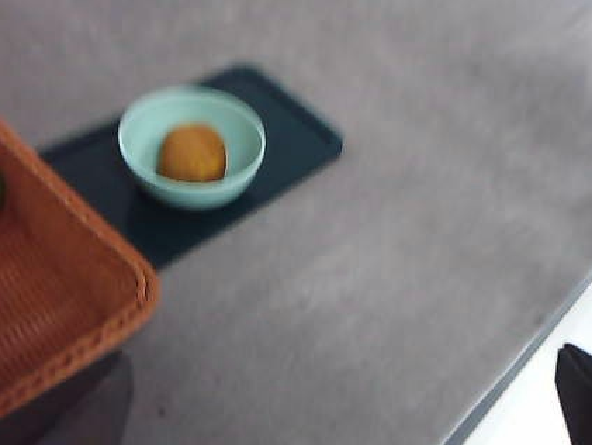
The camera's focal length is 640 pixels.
[request] What's the depth of the bowl at pixel 239,175 in this frame in centimeters? A rough figure will do. Answer in JSON.
[reply] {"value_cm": 54}
[request] Estimate depth: the spot at pixel 80,427. Report lengths in centimeters. A rough figure will do. Answer in JSON.
[reply] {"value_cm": 11}
[request] What distance separates the spot at pixel 225,197 from the camera in centimeters? A rough figure will do. Answer in JSON.
[reply] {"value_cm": 57}
